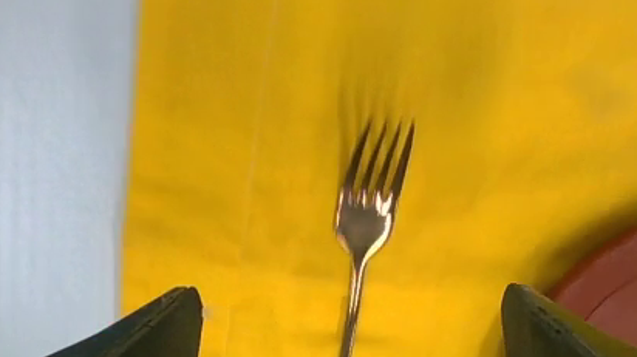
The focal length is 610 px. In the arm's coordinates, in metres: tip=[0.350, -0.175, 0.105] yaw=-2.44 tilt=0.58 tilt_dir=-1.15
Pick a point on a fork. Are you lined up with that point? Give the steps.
Fork: pixel (361, 285)
Going straight down, the gripper lands at: (310, 202)
Error right in the image ≈ 0.020 m
Error up in the image ≈ -0.037 m
Image right, in the arm's axes = (cos(yaw), sin(yaw)) = (cos(-2.44), sin(-2.44)) = (-0.764, -0.645)
Image up, in the arm's axes = (-sin(yaw), cos(yaw)) = (0.645, -0.764)
Move = error right × image right + error up × image up = 0.020 × (-0.764, -0.645) + (-0.037) × (0.645, -0.764) = (-0.039, 0.015) m
Goal = tip + move = (0.350, -0.175) + (-0.039, 0.015) = (0.311, -0.160) m
Length of the move = √((-0.039)² + 0.015²) = 0.042 m
Lined up (within 0.02 m)? 0.042 ≥ 0.02, so no
